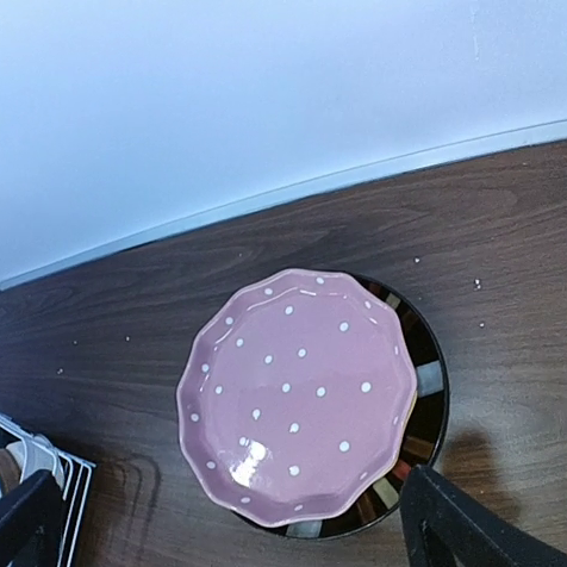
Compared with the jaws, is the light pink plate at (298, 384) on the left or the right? Right
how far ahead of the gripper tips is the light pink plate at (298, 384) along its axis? 17.6 centimeters
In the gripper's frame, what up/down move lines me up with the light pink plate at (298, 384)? Down: 9.9 centimeters
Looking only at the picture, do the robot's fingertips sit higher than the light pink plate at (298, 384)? No
